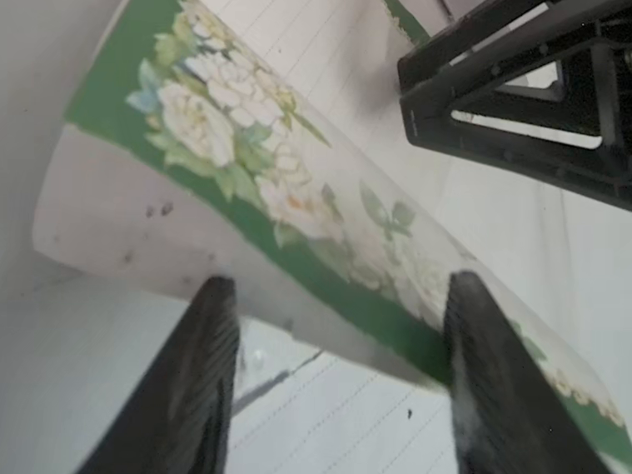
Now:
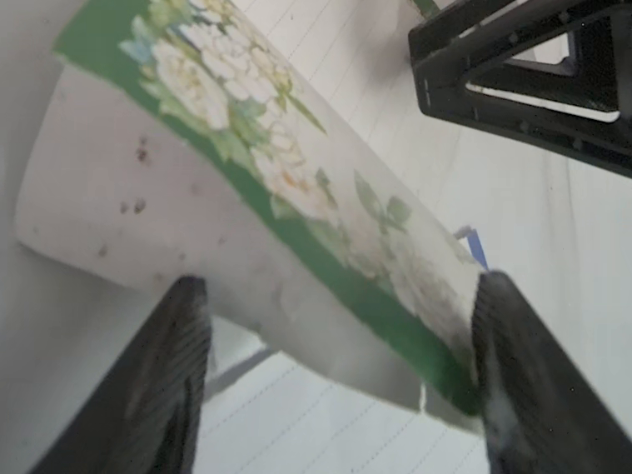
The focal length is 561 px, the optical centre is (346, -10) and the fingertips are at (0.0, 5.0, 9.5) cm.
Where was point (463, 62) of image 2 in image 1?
[448, 93]
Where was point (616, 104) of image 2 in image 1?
[599, 130]
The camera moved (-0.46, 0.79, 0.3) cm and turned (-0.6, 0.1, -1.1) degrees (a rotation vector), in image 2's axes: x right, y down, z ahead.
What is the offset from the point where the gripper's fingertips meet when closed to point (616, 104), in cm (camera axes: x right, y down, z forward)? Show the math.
In image 1: (599, 130)
Lens distortion: small
Corrected for the turn = (599, 130) rotated by (0.6, -0.1, 1.1) degrees = (595, 128)
Shift in y = 128 - 104 = 24 px
Pixels from centre = 128 - (-10) = 138 px
Depth = (focal length * move down - pixels from centre * move ahead) / shift = (561 * 0.79 - 138 * 0.3) / 24 = (443.19 - 41.4) / 24 = 401.79 / 24 = 16.7 cm
Right of the camera ≈ 8.1 cm
Down from the camera ≈ 3.2 cm
From the fingertips = (right, down, depth) - fingertips = (8.1, 3.2, 16.7) - (0.0, 5.0, 9.5) = (8.1, -1.8, 7.2) cm
Between the fingers? no
